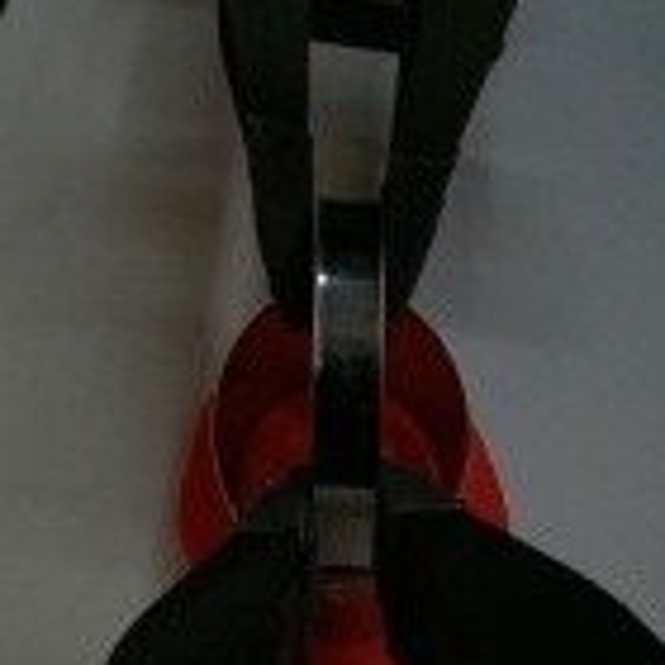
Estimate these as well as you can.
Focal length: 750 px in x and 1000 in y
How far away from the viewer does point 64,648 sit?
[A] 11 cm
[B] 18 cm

B

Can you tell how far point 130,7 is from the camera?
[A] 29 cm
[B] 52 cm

A

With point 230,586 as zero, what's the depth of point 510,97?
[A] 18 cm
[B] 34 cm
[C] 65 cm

A

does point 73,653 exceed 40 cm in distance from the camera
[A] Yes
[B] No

B

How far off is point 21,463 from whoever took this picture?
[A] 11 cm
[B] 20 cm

B

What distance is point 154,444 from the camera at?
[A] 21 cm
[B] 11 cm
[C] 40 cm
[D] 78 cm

A

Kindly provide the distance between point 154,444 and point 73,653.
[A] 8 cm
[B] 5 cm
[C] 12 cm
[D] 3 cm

B

